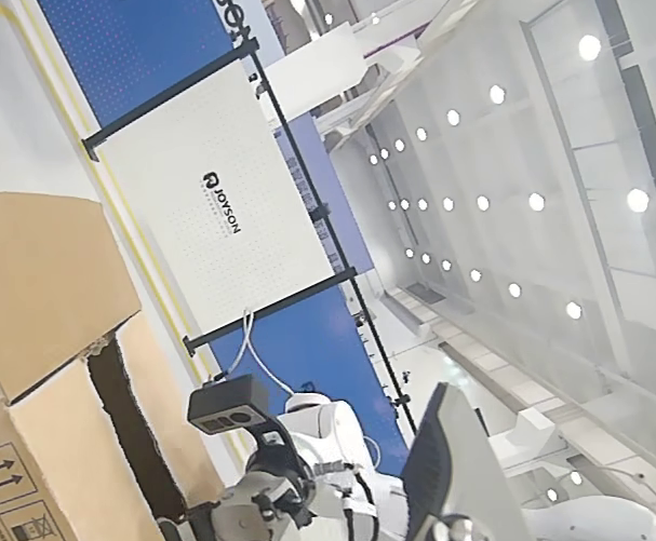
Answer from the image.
1. Tell me the distance from the viewpoint to the surface at x=328, y=452.
0.49 m
2. Tell me the distance from the viewpoint to the surface at x=114, y=41.
3.03 m
3. Tell me the distance from the viewpoint to the surface at x=559, y=174.
6.28 m
4. Tell me the distance from the viewpoint to the surface at x=409, y=132.
7.93 m
